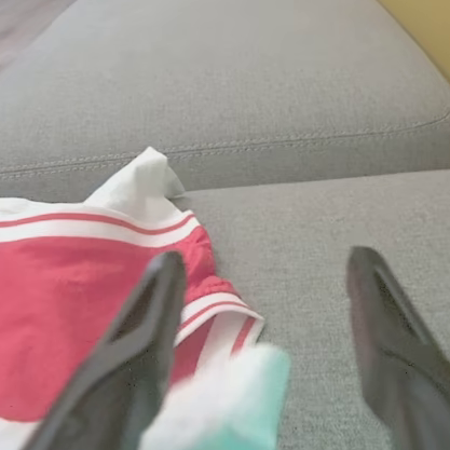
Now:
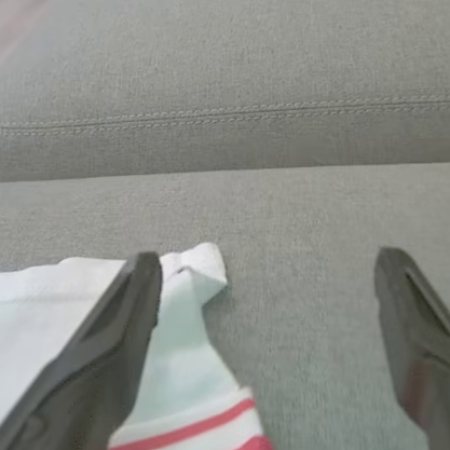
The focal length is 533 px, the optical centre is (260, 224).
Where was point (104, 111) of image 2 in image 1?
[41, 158]
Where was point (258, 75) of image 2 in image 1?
[177, 122]
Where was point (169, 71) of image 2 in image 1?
[100, 122]
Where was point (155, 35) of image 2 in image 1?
[88, 93]
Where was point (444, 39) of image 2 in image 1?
[332, 88]
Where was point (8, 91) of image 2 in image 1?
out of view
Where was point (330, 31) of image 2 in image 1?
[238, 86]
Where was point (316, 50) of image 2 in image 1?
[226, 100]
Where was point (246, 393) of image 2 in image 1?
hidden
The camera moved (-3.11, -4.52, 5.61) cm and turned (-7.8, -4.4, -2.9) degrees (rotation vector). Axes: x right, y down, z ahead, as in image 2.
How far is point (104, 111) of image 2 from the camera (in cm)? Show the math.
In image 1: (41, 158)
Lens distortion: small
Corrected for the turn = (41, 158) rotated by (7.8, 4.4, 2.9) degrees = (88, 75)
Disparity in y = 75 - 111 = -36 px
Pixels from centre = 75 - 224 = -149 px
Depth = (focal length × move down - pixels from centre × move ahead) / disparity = (533 × (-4.52) - (-149) × 5.61) / (-36) = (-2409.16 - (-835.89)) / (-36) = -1573.27 / (-36) = 43.7 cm
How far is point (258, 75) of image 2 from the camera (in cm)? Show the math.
In image 1: (177, 122)
Lens distortion: small
Corrected for the turn = (177, 122) rotated by (7.8, 4.4, 2.9) degrees = (224, 42)
Disparity in x = 224 - 258 = -34 px
Pixels from centre = 224 - 260 = -36 px
Depth = (focal length × move right - pixels from centre × move ahead) / disparity = (533 × (-3.11) - (-36) × 5.61) / (-34) = (-1657.63 - (-201.96)) / (-34) = -1455.67 / (-34) = 42.8 cm
